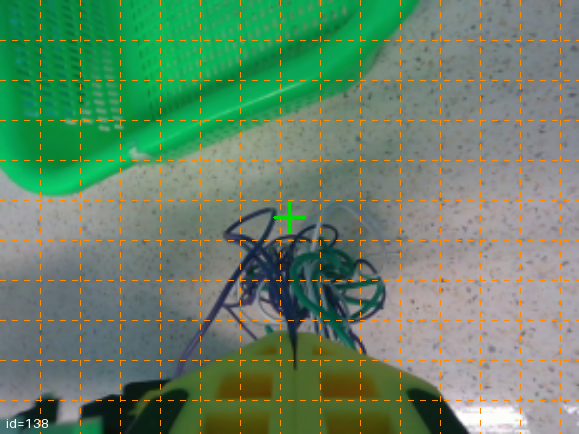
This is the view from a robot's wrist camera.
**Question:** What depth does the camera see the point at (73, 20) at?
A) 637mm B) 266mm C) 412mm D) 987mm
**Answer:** B

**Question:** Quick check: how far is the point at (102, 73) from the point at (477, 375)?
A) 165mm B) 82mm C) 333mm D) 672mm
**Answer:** C

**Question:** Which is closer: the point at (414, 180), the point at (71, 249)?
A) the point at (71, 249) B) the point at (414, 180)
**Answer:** B

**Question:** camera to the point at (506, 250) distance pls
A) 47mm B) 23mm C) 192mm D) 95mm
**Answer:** C

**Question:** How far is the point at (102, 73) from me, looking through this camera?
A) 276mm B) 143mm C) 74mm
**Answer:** A

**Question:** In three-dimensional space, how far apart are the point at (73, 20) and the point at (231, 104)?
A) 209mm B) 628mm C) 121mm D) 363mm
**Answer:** A

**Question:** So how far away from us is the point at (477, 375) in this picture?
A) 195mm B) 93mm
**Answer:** A

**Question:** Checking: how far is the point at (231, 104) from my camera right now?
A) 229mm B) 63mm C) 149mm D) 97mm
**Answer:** C

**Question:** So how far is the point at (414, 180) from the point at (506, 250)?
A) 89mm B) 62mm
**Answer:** B

